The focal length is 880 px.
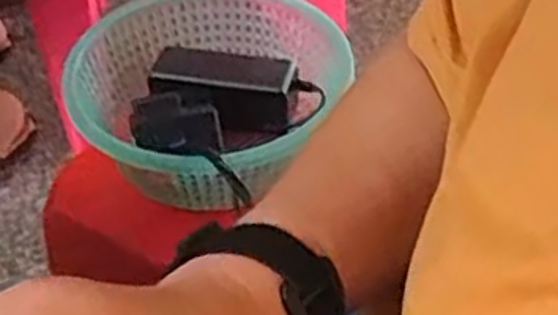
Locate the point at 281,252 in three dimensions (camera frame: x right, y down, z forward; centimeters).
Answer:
(0.1, 3.7, 34.4)

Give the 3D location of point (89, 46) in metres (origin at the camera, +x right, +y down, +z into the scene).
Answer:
(-0.160, -0.094, 0.751)

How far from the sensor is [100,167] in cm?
77.7

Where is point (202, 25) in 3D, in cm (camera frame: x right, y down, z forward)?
(-7.0, -12.2, 81.9)

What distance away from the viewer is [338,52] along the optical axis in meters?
0.80

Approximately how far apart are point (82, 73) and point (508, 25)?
1.671ft

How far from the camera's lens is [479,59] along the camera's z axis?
316 mm

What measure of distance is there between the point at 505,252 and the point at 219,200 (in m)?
0.48

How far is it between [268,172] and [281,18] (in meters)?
0.20

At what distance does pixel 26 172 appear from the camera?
1.14 meters

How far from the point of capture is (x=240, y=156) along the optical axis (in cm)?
66.6

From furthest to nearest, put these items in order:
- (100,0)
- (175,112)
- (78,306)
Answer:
(100,0) → (175,112) → (78,306)

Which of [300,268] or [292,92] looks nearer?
[300,268]

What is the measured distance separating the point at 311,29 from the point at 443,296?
0.56 metres

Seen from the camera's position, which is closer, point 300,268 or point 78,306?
point 78,306

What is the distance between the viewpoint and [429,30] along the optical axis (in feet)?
1.34

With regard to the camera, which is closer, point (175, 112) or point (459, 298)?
point (459, 298)

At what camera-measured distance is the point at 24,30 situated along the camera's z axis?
4.363ft

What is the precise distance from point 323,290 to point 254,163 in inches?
13.48

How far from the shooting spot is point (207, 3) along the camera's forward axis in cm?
81.3

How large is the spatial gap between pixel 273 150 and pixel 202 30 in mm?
197

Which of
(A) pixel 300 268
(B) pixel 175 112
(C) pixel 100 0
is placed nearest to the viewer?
(A) pixel 300 268

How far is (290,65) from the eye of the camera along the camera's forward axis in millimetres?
790
